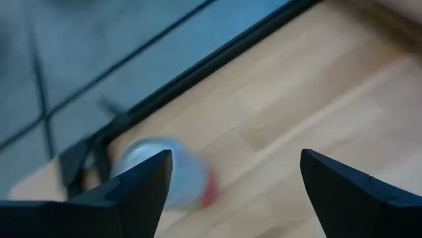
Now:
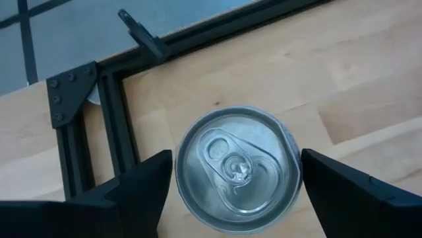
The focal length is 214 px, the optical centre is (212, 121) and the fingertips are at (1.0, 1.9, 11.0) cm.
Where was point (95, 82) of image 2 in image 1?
[88, 150]
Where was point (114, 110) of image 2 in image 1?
[103, 166]
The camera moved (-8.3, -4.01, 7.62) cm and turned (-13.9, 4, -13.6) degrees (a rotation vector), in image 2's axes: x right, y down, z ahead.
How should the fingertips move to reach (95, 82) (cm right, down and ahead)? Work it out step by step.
Match in image 1: (88, 150)
Lens distortion: small
With the camera's turn undone = (88, 150) rotated by (13.9, -4, 13.6) degrees = (68, 65)
Disparity in x = 68 - 95 = -27 px
Pixels from centre = 68 - 212 = -144 px
Depth = (focal length × move right - pixels from centre × move ahead) / disparity = (214 × (-8.3) - (-144) × 7.62) / (-27) = (-1776.2 - (-1097.28)) / (-27) = -678.92 / (-27) = 25.1 cm
Right of the camera = (x - centre x) × depth / focal length = (95 - 212) × 25.1 / 214 = -13.7 cm
Down from the camera = (y - centre y) × depth / focal length = (82 - 121) × 25.1 / 214 = -4.6 cm
From the fingertips = (right, down, depth) - fingertips = (-13.7, -4.6, 25.1) - (1.0, 1.9, 11.0) = (-14.7, -6.5, 14.1) cm
Between the fingers? no
